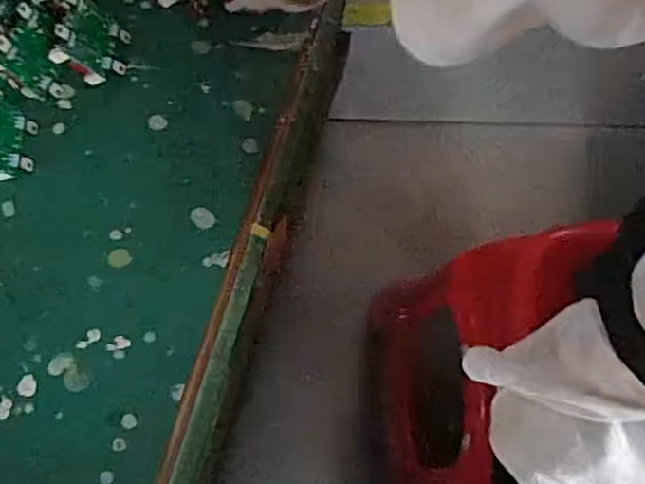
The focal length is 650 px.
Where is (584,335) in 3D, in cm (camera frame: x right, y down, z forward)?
(17.2, 6.2, 45.5)

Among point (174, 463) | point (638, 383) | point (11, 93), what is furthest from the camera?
point (11, 93)

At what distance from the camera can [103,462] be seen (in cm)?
67.1

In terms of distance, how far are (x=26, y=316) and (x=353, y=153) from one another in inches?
26.53

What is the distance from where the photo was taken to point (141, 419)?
2.262 ft

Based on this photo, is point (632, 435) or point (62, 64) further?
point (62, 64)

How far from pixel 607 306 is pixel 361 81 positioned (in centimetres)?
78.5

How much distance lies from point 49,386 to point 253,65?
456 millimetres

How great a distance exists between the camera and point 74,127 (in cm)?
77.3

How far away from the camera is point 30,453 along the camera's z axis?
0.666 m

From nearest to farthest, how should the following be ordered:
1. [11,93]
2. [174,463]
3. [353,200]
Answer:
[174,463] < [11,93] < [353,200]

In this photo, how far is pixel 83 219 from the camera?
73.7 centimetres

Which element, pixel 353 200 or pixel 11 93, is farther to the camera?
pixel 353 200

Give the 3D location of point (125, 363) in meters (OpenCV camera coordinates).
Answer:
(-0.215, 0.133, 0.699)

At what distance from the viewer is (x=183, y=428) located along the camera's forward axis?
689mm

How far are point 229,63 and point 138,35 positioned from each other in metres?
0.121

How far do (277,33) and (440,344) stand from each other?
0.477 m

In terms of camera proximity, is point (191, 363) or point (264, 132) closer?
point (191, 363)

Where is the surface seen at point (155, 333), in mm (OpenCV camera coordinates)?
(-186, 102, 714)

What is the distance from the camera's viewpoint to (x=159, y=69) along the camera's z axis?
803 millimetres

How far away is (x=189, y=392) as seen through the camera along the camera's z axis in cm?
70.2

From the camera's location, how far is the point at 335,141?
1194 mm

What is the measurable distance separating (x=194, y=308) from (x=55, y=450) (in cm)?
21.0
